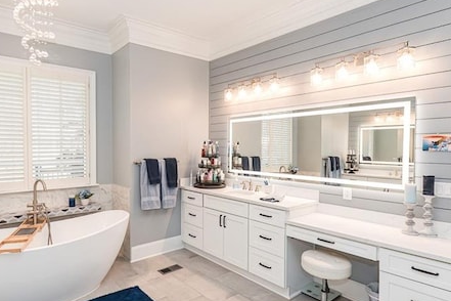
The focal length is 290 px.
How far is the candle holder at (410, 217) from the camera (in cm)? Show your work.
Opposite edges: (409, 203), (409, 235)
Physical size: about 24.5 cm
Size in the image = 235 - 203 = 32 px
Distance from the camera = focal length * physical size / size in the image = 290 * 24.5 / 32 = 222.0 cm
